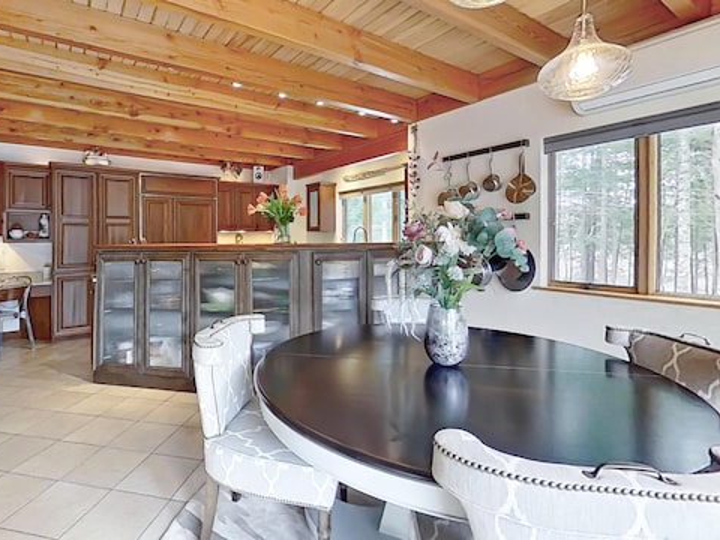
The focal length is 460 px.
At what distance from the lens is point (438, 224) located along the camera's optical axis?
5.45 ft

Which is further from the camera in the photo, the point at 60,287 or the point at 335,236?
the point at 335,236

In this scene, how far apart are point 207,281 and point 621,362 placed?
2.85 m

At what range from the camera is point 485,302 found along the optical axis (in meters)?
4.01

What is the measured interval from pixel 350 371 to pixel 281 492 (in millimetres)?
458

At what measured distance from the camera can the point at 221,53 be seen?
321cm

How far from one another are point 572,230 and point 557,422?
8.81ft

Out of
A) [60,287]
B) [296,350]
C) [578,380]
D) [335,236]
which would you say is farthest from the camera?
[335,236]

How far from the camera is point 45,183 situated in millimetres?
5357

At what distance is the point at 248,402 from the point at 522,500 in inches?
59.9

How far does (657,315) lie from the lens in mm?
2992

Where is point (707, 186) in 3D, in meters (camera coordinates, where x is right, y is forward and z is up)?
(2.00, 2.89, 0.48)

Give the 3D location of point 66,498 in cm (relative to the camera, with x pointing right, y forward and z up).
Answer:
(-140, 206, -109)

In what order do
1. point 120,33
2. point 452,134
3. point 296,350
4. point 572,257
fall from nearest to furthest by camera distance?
point 296,350, point 120,33, point 572,257, point 452,134

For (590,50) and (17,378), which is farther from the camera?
(17,378)

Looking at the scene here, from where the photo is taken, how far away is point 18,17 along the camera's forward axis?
2367 mm

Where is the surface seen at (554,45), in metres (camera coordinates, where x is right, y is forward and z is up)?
(1.29, 3.24, 1.51)

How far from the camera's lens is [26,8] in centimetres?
236

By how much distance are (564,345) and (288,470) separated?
1.35 meters

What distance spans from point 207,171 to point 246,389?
590 centimetres

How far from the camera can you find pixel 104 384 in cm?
375

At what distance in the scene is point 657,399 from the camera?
1421 millimetres

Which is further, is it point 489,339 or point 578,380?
point 489,339
